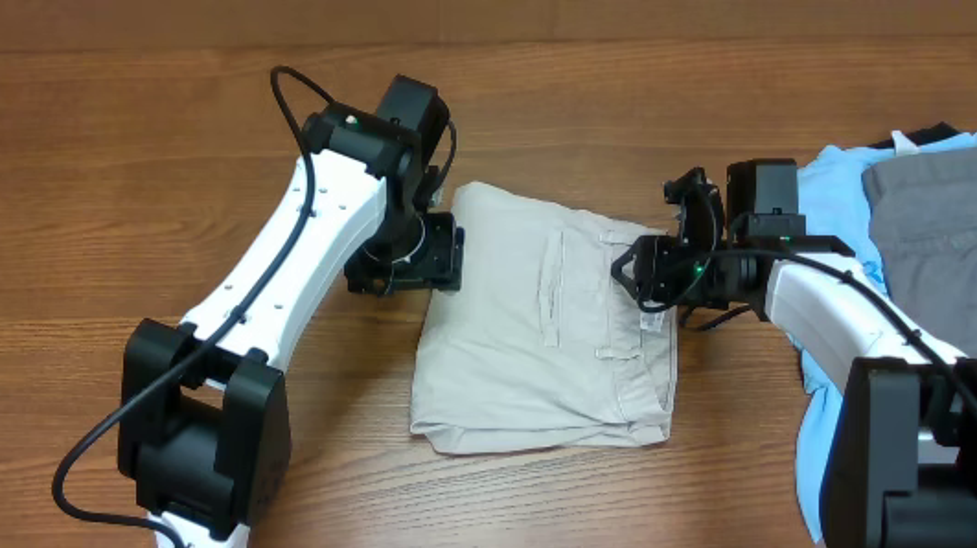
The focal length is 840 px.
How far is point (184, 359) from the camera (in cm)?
51.8
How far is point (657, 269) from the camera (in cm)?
82.6
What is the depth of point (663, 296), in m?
0.831
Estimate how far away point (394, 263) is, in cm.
74.7
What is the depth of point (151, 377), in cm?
48.7
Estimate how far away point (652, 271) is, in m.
0.826
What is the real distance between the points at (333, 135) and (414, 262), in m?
0.184
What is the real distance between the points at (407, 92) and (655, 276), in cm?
31.1
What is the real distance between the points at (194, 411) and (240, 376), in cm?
7.4
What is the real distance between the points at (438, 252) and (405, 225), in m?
0.065
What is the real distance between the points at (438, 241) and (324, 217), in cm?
22.5
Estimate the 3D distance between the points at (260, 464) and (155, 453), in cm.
6.9
